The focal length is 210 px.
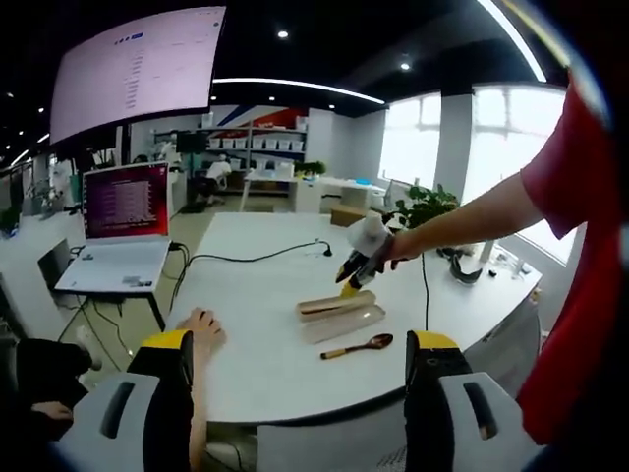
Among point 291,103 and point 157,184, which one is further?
point 291,103

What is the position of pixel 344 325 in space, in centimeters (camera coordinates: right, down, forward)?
(9.1, 21.9, 48.5)

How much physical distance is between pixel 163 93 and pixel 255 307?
2.047 ft

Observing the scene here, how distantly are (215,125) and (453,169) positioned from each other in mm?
6056

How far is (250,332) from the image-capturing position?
0.433 m

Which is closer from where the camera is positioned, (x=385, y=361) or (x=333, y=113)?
(x=385, y=361)

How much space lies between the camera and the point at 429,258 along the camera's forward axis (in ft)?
3.061

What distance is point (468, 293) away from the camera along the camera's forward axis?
641 millimetres

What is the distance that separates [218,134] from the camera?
16.482 ft

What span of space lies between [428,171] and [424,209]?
268.6cm

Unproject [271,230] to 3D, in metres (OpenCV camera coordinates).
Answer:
(-0.185, -0.041, 1.050)

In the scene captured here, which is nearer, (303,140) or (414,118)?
(414,118)

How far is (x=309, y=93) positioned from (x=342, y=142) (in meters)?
1.804

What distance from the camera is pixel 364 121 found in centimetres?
519.4

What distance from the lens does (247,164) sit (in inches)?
209.93

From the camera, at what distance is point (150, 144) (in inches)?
174.01

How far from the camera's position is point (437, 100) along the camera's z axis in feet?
8.230
